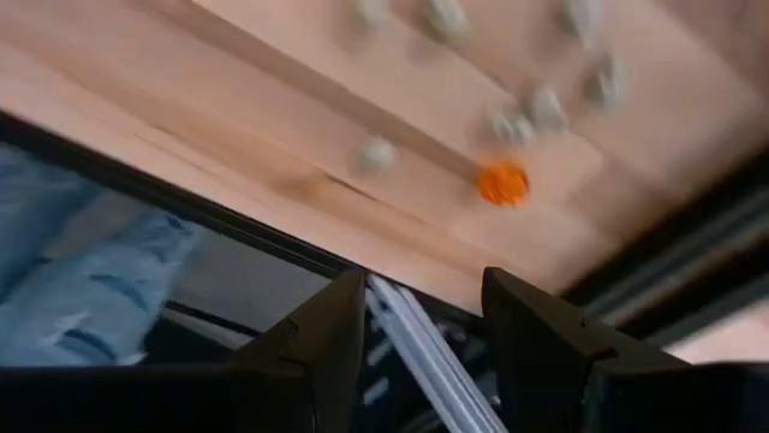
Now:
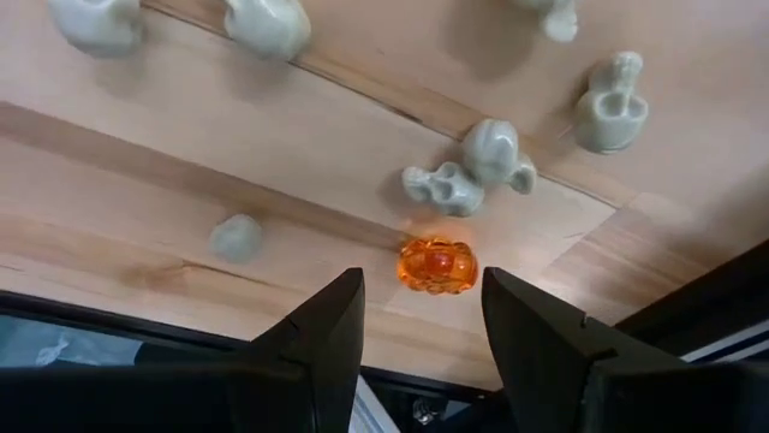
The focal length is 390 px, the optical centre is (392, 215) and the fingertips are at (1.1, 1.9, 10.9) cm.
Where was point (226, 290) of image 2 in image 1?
[348, 204]
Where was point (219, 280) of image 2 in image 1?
[346, 195]
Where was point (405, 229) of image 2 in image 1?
[483, 160]
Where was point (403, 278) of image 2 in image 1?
[487, 197]
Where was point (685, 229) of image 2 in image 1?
[652, 179]
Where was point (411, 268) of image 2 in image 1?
[493, 189]
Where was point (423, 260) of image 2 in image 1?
[502, 183]
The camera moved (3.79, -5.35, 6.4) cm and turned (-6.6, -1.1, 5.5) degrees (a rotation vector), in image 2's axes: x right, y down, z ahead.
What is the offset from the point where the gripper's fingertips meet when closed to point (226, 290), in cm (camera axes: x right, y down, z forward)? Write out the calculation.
Same point in image 1: (348, 204)
Lens distortion: small
With the camera's turn undone = (348, 204) rotated by (6.6, 1.1, -5.5) degrees = (352, 163)
Parallax in y = 163 - 290 = -127 px
Pixels from centre = 163 - 215 = -52 px
Depth = (focal length · move down - pixels from centre · move ahead) / parallax = (390 · (-5.35) - (-52) · 6.4) / (-127) = (-2086.5 - (-332.8)) / (-127) = -1753.7 / (-127) = 13.8 cm
Right of the camera = (x - centre x) · depth / focal length = (226 - 392) · 13.8 / 390 = -5.9 cm
Down from the camera = (y - centre y) · depth / focal length = (290 - 215) · 13.8 / 390 = 2.7 cm
From the fingertips = (right, down, depth) - fingertips = (-5.9, 2.7, 13.8) - (1.1, 1.9, 10.9) = (-7.0, 0.8, 2.9) cm
Between the fingers? no
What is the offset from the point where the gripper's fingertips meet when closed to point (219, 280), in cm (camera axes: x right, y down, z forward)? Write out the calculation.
Same point in image 1: (346, 195)
Lens distortion: small
With the camera's turn undone = (346, 195) rotated by (6.6, 1.1, -5.5) degrees = (349, 154)
Parallax in x = 349 - 219 = 130 px
Pixels from centre = 349 - 392 = -43 px
Depth = (focal length · move right - pixels from centre · move ahead) / parallax = (390 · 3.79 - (-43) · 6.4) / 130 = (1478.1 - (-275.2)) / 130 = 1753.3 / 130 = 13.5 cm
Right of the camera = (x - centre x) · depth / focal length = (219 - 392) · 13.5 / 390 = -6.0 cm
Down from the camera = (y - centre y) · depth / focal length = (280 - 215) · 13.5 / 390 = 2.2 cm
From the fingertips = (right, down, depth) - fingertips = (-6.0, 2.2, 13.5) - (1.1, 1.9, 10.9) = (-7.1, 0.3, 2.6) cm
Between the fingers? no
